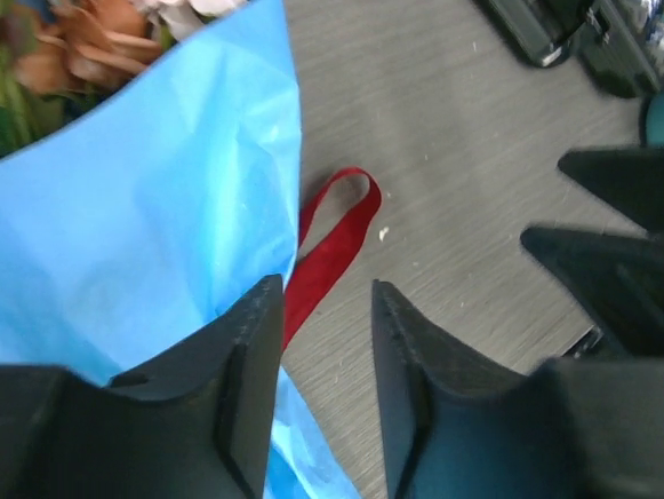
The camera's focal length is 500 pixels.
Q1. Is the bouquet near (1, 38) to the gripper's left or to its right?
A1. Confirmed: left.

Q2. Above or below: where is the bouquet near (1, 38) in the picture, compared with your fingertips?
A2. The bouquet near (1, 38) appears above the fingertips in the picture.

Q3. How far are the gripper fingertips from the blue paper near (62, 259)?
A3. About 9.2 centimetres.

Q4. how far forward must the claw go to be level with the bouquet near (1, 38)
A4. 9.7 centimetres or so.

